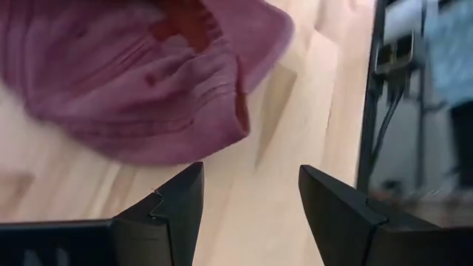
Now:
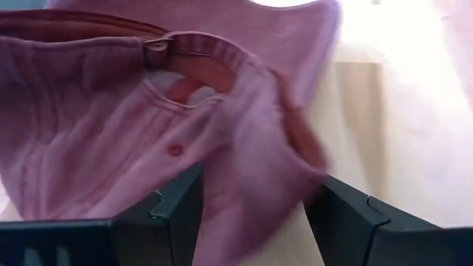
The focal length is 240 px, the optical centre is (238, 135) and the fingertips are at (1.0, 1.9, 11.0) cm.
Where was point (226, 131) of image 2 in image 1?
[188, 81]
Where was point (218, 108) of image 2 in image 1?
[188, 61]
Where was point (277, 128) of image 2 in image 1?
[228, 104]
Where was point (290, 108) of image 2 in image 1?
[241, 92]
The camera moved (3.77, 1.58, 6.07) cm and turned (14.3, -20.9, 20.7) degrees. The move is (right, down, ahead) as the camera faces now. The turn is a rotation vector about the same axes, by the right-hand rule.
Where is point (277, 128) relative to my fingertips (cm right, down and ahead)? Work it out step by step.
Match in image 1: (228, 104)
Lens distortion: small
Without the rotation = (228, 104) rotated by (-14.3, 20.9, -20.7) degrees = (317, 153)
Disparity in x = 317 - 277 = 40 px
Pixels from centre = 317 - 238 = 79 px
Depth = (focal length * move right - pixels from centre * move ahead) / disparity = (240 * 3.77 - 79 * 6.07) / 40 = (904.8 - 479.53) / 40 = 425.27 / 40 = 10.6 cm
Right of the camera = (x - centre x) * depth / focal length = (277 - 238) * 10.6 / 240 = 1.7 cm
Down from the camera = (y - centre y) * depth / focal length = (128 - 135) * 10.6 / 240 = -0.3 cm
From the fingertips = (right, down, depth) - fingertips = (1.7, -0.3, 10.6) - (1.0, 1.9, 11.0) = (0.7, -2.2, -0.4) cm
Between the fingers? no
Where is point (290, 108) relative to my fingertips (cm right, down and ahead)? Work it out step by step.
Match in image 1: (241, 92)
Lens distortion: small
Without the rotation = (241, 92) rotated by (-14.3, 20.9, -20.7) degrees = (325, 136)
Disparity in x = 325 - 290 = 35 px
Pixels from centre = 325 - 238 = 87 px
Depth = (focal length * move right - pixels from centre * move ahead) / disparity = (240 * 3.77 - 87 * 6.07) / 35 = (904.8 - 528.09) / 35 = 376.71 / 35 = 10.8 cm
Right of the camera = (x - centre x) * depth / focal length = (290 - 238) * 10.8 / 240 = 2.3 cm
Down from the camera = (y - centre y) * depth / focal length = (108 - 135) * 10.8 / 240 = -1.2 cm
From the fingertips = (right, down, depth) - fingertips = (2.3, -1.2, 10.8) - (1.0, 1.9, 11.0) = (1.3, -3.1, -0.2) cm
Between the fingers? no
